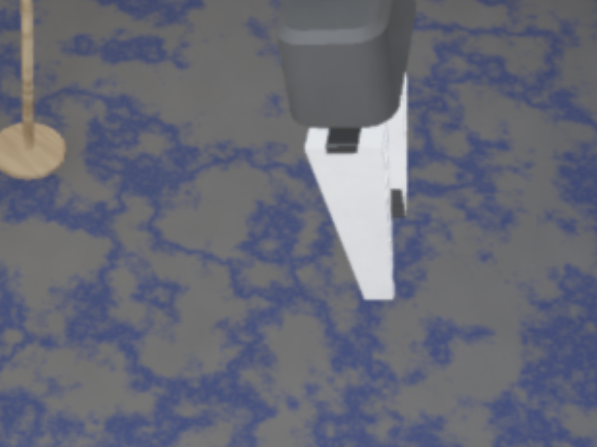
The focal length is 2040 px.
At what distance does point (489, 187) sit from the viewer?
1.65 m

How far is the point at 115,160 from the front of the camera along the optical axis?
1631mm

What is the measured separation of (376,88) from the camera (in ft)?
3.19

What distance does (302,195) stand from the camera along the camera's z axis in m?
1.62

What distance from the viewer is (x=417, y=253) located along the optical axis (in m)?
1.59

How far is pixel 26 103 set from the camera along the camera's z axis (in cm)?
158.0
